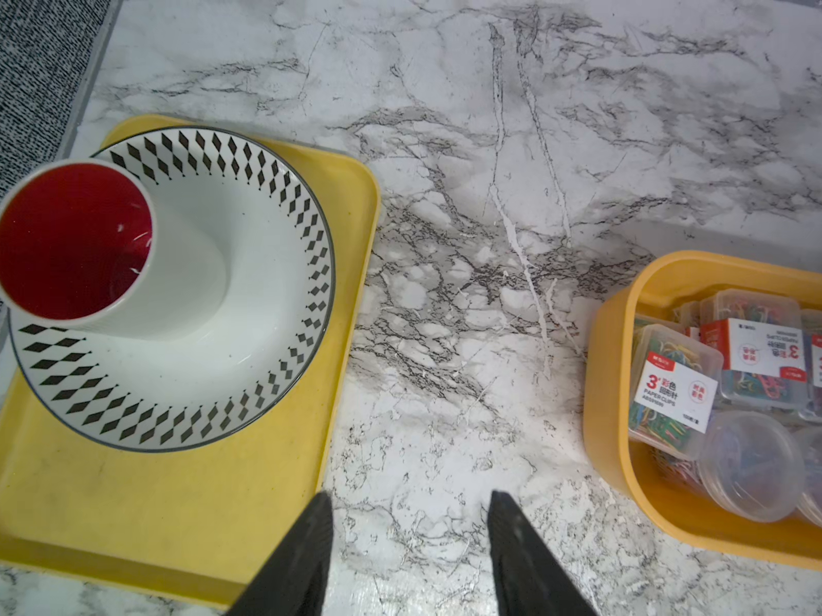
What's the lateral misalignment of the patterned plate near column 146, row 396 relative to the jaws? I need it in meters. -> 0.172 meters left
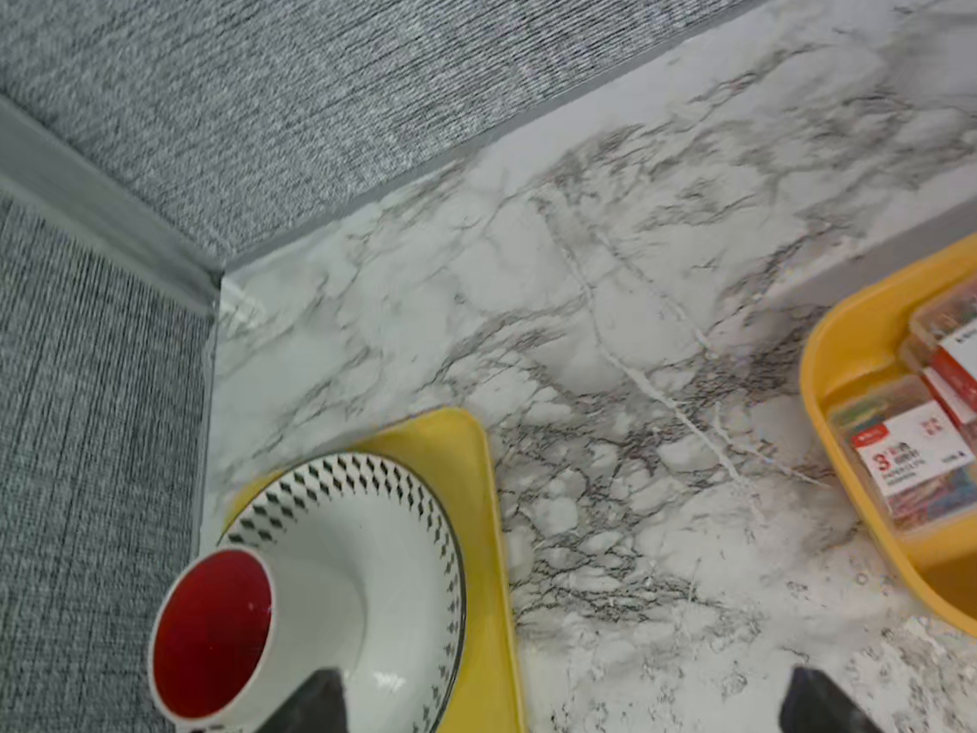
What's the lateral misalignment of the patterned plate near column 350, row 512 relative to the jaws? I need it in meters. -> 0.137 meters left
